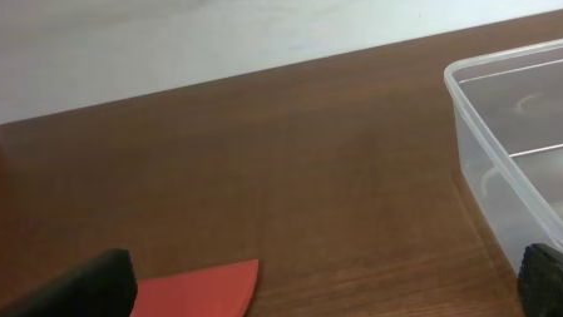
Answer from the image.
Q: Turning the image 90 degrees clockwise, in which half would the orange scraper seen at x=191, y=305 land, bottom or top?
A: top
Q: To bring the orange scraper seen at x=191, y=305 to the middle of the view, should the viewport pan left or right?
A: left
